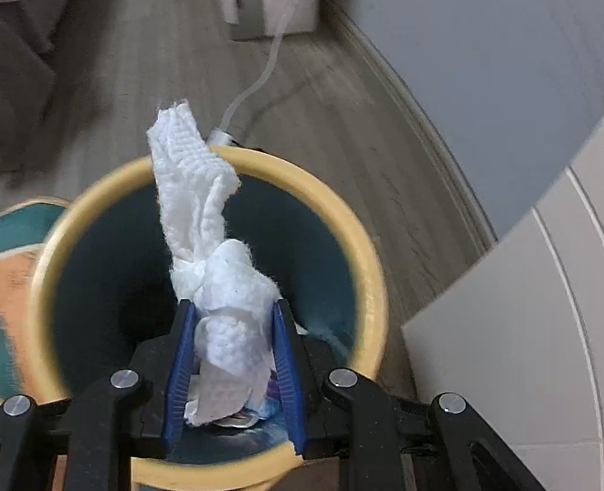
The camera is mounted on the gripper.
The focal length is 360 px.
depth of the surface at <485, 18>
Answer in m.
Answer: It's 0.352 m away.
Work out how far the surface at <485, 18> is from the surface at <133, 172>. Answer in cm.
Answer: I get 45.9 cm.
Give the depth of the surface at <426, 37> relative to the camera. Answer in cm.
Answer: 49.6 cm from the camera.
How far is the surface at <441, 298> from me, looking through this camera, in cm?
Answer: Approximately 36.2 cm.
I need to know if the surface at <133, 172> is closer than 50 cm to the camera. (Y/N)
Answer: Y
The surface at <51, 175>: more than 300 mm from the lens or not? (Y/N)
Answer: Y
